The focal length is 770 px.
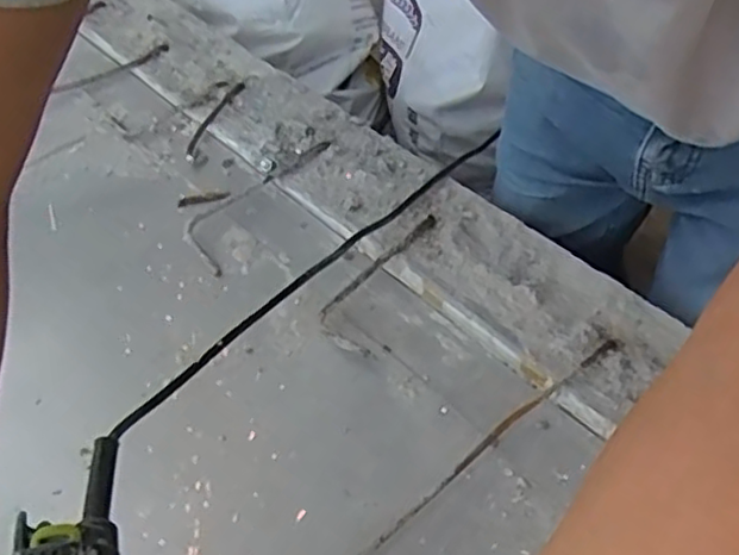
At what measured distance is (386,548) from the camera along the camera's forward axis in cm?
50.0

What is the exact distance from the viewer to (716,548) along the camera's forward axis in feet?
0.920

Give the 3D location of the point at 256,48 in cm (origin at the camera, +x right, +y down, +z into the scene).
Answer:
(-16.2, -32.9, 109.7)

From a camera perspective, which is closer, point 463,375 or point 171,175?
point 463,375

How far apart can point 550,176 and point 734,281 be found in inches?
16.92

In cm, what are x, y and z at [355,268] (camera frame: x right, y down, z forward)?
(-1.3, -0.8, 68.4)

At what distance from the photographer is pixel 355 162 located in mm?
768

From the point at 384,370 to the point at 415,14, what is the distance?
0.663 metres

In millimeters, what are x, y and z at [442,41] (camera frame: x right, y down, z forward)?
(100, -325, 1053)

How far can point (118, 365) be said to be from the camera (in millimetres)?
606

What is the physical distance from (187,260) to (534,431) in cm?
34.2

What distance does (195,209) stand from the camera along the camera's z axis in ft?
2.424

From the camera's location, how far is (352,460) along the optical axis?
1.820 ft

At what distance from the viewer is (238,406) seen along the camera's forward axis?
1.932 ft

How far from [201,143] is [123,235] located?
0.486ft

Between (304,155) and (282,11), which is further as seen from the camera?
(282,11)

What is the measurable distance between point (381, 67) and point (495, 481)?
2.457 feet

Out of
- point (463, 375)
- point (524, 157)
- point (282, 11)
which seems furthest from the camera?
point (282, 11)

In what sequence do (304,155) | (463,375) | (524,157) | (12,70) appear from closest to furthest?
(12,70) < (463,375) < (524,157) < (304,155)

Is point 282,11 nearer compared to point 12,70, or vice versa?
point 12,70

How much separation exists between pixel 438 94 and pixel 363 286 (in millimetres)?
435

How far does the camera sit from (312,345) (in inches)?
24.89

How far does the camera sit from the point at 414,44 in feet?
3.580
